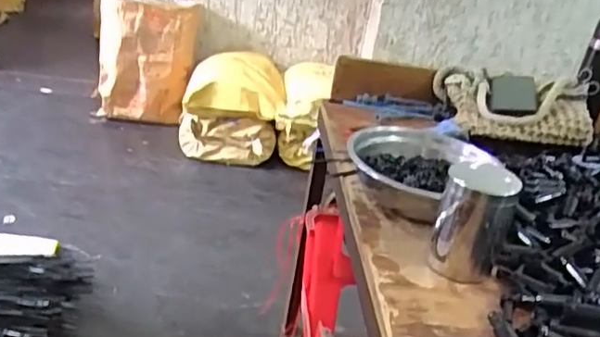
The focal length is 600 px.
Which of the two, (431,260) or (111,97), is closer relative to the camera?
(431,260)

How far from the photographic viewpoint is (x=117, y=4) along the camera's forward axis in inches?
98.16

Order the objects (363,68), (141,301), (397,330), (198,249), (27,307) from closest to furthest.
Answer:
(397,330) → (363,68) → (27,307) → (141,301) → (198,249)

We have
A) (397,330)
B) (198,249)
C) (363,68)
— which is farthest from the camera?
(198,249)

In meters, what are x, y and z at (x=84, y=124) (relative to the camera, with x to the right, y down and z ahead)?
(-0.908, -0.184, 2.512)

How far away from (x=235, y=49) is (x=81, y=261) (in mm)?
1331

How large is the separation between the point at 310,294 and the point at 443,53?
170.6 centimetres

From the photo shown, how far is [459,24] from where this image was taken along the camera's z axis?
2.586 meters

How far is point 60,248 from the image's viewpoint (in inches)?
69.14

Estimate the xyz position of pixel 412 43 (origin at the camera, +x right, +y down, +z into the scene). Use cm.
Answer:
(49.0, -55.0, 268.4)

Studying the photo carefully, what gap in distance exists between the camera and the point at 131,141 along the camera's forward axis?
2.505 meters

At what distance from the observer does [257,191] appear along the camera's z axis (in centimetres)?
219.0

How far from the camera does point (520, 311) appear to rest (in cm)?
63.2

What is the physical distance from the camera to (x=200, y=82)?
229.9 cm

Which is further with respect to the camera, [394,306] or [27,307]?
[27,307]

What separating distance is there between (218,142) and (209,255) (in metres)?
0.683

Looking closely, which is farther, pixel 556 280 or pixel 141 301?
pixel 141 301

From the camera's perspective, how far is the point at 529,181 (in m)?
0.885

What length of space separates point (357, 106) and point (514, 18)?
175.9 centimetres

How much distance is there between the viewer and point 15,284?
146.0 cm

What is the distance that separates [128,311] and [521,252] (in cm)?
113.9

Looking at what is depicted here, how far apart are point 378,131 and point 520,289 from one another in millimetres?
330

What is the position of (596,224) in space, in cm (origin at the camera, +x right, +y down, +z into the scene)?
(38.3, 7.3, 78.4)
